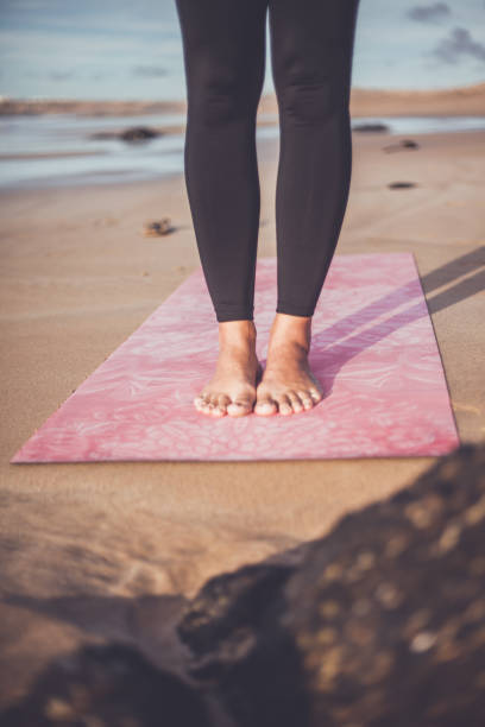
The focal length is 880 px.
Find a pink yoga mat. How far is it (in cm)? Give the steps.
Pixel: (342, 356)
Endpoints: (11, 460), (439, 353)
Apparent size = sqrt((439 - 11)^2 + (460 - 353)^2) = 441 px
True size ≈ 70.5 cm
Depth = focal length * true size / apparent size = 880 * 70.5 / 441 = 140.7 cm
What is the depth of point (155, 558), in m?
1.051
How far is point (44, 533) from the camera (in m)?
1.103
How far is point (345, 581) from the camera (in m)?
0.814
